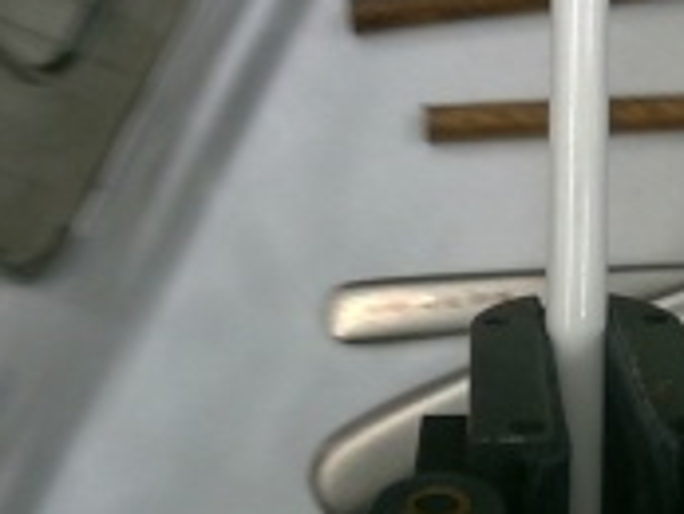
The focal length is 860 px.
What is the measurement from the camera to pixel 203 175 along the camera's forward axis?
0.192 m

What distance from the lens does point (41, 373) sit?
0.615ft

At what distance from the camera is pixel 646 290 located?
0.554ft

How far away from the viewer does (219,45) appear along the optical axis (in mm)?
198

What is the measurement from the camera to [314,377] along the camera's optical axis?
178mm

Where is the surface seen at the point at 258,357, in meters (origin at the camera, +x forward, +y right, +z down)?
(0.181, -0.016, 0.021)

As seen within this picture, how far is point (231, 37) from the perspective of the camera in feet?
0.649

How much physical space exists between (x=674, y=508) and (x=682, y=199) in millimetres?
122

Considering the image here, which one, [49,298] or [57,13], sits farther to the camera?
[49,298]

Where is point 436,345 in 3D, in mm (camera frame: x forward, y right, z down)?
(176, 20, 18)

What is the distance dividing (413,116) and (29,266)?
0.084 m

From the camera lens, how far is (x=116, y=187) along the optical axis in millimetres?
194

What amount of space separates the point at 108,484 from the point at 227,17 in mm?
102

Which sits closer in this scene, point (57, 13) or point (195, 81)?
point (57, 13)

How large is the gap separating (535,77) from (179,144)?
7.8 cm

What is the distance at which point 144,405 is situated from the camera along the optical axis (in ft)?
0.599

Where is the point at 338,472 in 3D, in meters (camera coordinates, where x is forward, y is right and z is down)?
(0.172, 0.000, 0.043)

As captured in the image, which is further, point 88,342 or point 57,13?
point 88,342

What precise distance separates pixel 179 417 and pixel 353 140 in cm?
6.8

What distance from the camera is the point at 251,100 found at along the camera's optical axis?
19.4 centimetres
